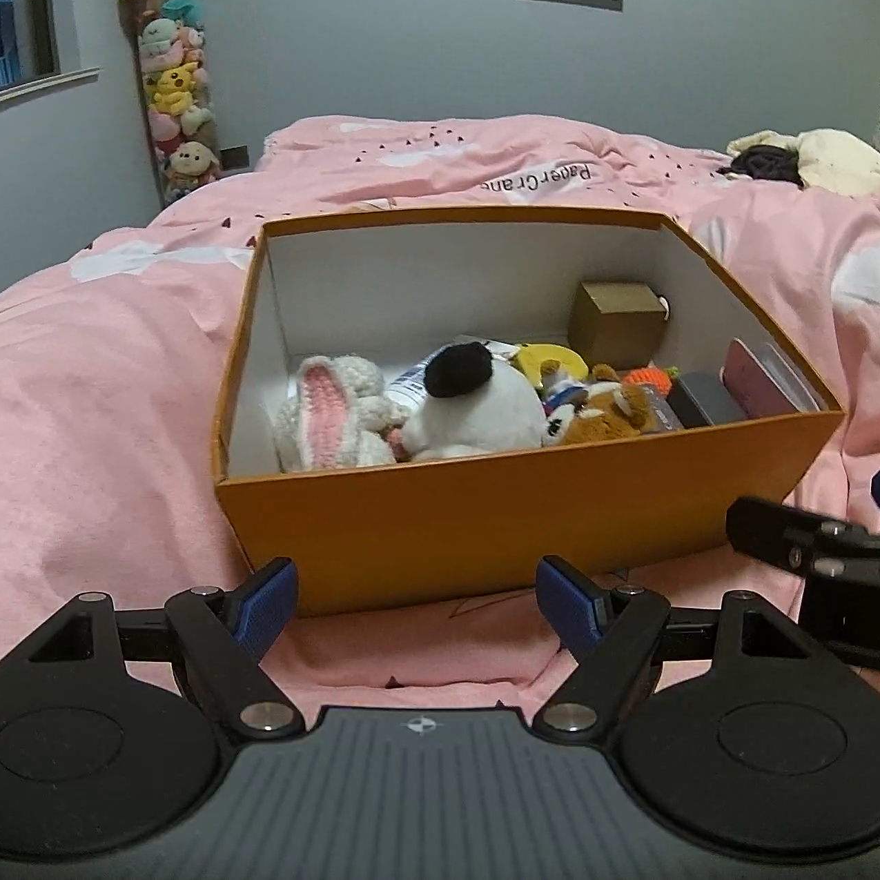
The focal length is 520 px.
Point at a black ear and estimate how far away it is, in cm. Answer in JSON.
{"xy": [457, 370], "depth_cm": 23.8}
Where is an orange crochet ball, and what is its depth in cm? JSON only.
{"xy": [657, 377], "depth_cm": 30.9}
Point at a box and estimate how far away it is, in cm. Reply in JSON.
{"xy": [618, 320], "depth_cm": 34.4}
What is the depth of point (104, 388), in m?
0.202
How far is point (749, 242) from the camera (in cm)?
39.2
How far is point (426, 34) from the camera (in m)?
1.446
